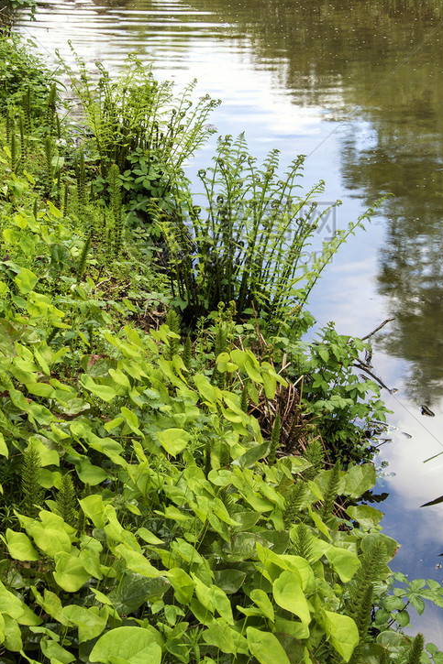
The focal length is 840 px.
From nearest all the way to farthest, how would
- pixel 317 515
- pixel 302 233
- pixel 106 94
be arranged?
pixel 317 515, pixel 302 233, pixel 106 94

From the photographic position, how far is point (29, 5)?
8088mm

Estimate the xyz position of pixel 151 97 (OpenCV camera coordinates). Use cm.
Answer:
(-39, -131, 457)

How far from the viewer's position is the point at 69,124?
4896mm

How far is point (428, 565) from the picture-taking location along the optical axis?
9.19 ft

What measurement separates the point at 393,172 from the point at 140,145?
5.44ft

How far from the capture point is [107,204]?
427cm

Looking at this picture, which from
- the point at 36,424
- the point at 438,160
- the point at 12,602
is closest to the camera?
the point at 12,602

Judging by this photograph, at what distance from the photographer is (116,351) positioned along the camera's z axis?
239 cm

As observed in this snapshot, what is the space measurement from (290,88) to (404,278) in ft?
9.62

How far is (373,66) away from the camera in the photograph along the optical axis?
277 inches

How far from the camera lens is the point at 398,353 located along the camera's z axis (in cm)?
369

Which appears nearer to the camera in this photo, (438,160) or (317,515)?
(317,515)

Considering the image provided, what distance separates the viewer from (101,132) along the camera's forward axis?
4.36 meters

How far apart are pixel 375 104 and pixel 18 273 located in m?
4.40

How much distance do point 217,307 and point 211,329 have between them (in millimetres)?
369

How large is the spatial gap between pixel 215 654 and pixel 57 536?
40cm

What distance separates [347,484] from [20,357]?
80cm

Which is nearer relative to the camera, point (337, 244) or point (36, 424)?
point (36, 424)

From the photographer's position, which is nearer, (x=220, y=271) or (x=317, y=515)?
(x=317, y=515)

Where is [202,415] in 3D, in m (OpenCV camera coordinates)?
(-0.05, 0.21, 2.18)

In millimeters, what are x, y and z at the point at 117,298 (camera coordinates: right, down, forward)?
(-418, -140, 3407)

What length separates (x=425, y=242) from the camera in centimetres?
447
